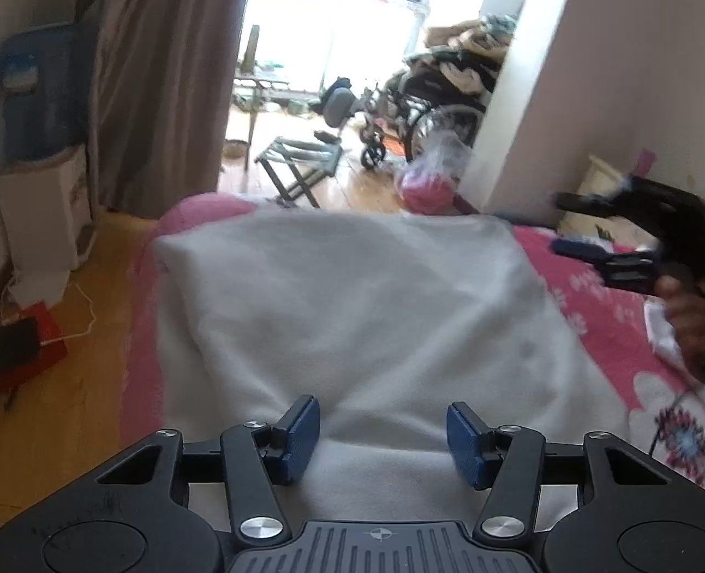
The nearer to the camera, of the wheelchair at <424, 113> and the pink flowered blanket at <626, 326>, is the pink flowered blanket.
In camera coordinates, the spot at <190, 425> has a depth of 153 mm.
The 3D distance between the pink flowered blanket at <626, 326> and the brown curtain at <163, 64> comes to 1411 mm.
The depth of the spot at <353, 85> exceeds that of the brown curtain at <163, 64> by 1155 mm.
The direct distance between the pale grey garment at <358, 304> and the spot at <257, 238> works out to 80 mm.
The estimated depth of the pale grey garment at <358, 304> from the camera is 223 mm.
